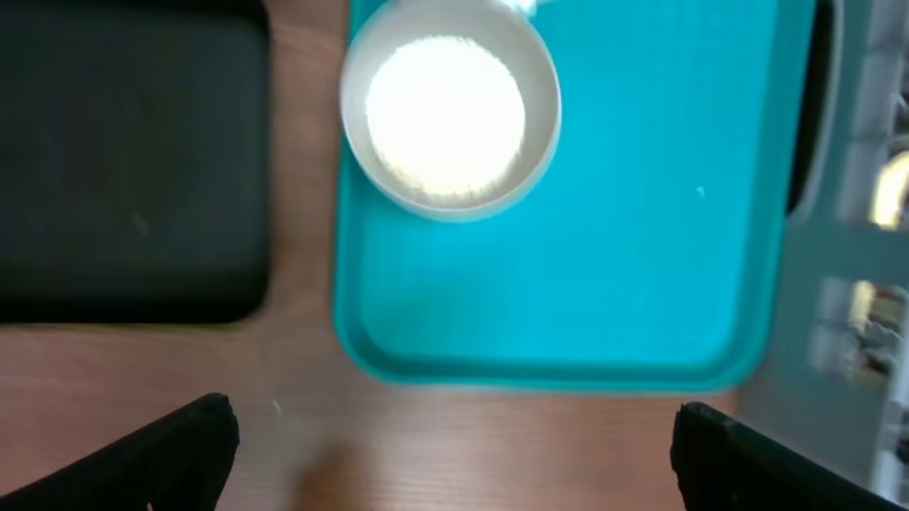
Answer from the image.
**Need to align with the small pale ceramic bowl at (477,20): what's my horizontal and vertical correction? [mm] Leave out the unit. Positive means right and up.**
(12, 78)

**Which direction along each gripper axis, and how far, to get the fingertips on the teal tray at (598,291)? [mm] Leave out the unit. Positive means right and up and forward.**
(99, -91, 208)

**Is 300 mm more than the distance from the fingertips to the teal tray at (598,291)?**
yep

